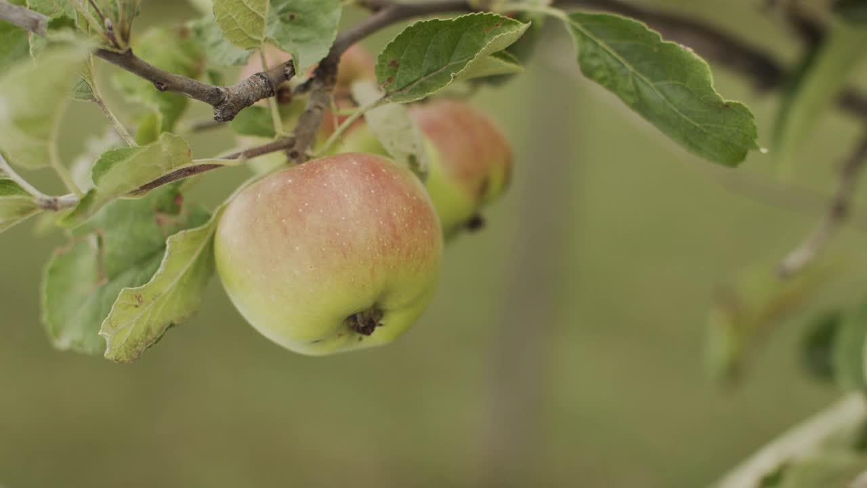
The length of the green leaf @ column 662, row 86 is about 3 inches.
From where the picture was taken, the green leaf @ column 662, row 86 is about 14 inches away.
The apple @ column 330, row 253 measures 3 inches across.
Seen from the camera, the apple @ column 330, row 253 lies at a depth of 13 inches.
